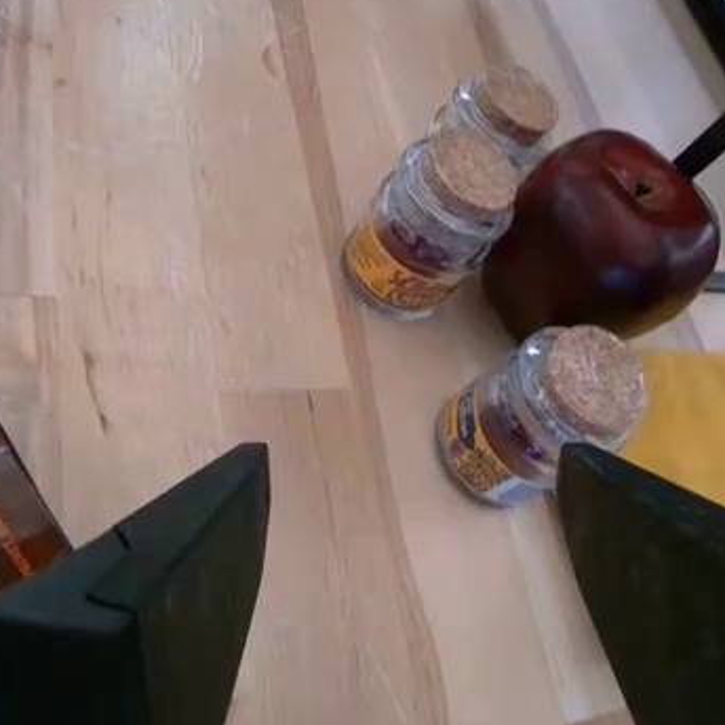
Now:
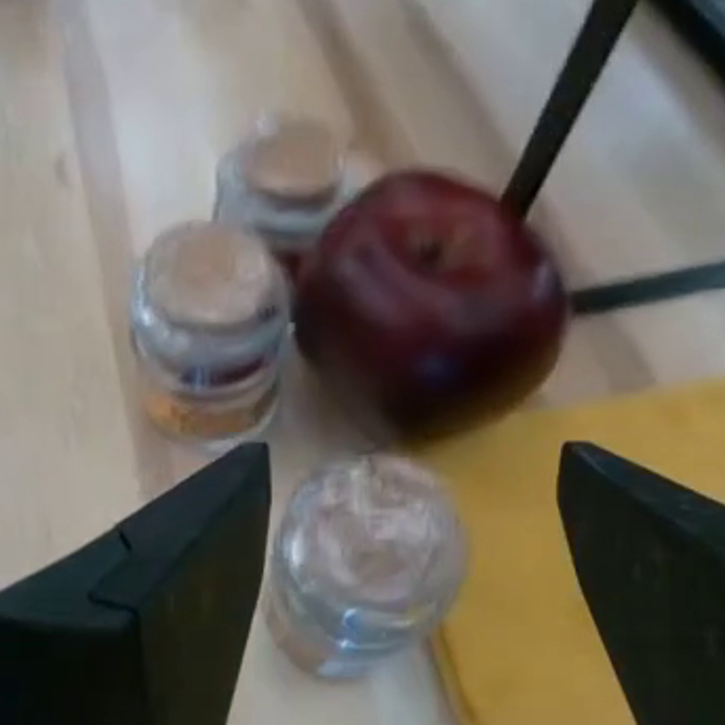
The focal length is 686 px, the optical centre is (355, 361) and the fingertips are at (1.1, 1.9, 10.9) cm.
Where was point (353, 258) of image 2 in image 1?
[569, 184]
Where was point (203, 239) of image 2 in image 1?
[469, 142]
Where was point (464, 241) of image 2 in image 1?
[657, 192]
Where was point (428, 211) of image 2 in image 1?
[630, 163]
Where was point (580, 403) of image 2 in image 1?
[659, 350]
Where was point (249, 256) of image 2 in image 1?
[502, 163]
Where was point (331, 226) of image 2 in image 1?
[551, 157]
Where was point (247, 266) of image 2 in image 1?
[501, 170]
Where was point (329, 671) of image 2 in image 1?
[493, 496]
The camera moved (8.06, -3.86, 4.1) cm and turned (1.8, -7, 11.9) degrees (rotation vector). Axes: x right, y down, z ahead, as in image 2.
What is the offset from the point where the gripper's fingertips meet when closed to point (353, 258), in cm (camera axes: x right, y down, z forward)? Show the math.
Match in image 1: (569, 184)
Lens distortion: small
Corrected for the turn = (569, 184) rotated by (-1.8, 7, -11.9) degrees = (621, 149)
Shift in x = 621 - 353 = 268 px
Pixels from centre = 621 - 355 = 266 px
Depth = (focal length × move right - pixels from centre × move ahead) / shift = (686 × 8.06 - 266 × 4.1) / 268 = (5529.16 - 1090.6) / 268 = 4438.56 / 268 = 16.6 cm
Right of the camera = (x - centre x) × depth / focal length = (353 - 355) × 16.6 / 686 = 0.0 cm
Down from the camera = (y - centre y) × depth / focal length = (258 - 361) × 16.6 / 686 = -2.5 cm
Offset = (right, down, depth) - fingertips = (0.0, -2.5, 16.6) - (1.1, 1.9, 10.9) = (-1.1, -4.4, 5.7) cm
If I closed now, would that point be between the fingertips? no
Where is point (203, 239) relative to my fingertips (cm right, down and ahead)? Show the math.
Match in image 1: (469, 142)
Lens distortion: small
Corrected for the turn = (469, 142) rotated by (-1.8, 7, -11.9) degrees = (508, 133)
Shift in x = 508 - 203 = 305 px
Pixels from centre = 508 - 355 = 153 px
Depth = (focal length × move right - pixels from centre × move ahead) / shift = (686 × 8.06 - 153 × 4.1) / 305 = (5529.16 - 627.3) / 305 = 4901.86 / 305 = 16.1 cm
Right of the camera = (x - centre x) × depth / focal length = (203 - 355) × 16.1 / 686 = -3.6 cm
Down from the camera = (y - centre y) × depth / focal length = (239 - 361) × 16.1 / 686 = -2.9 cm
Offset = (right, down, depth) - fingertips = (-3.6, -2.9, 16.1) - (1.1, 1.9, 10.9) = (-4.7, -4.8, 5.2) cm
If I closed now, would that point be between the fingertips? no
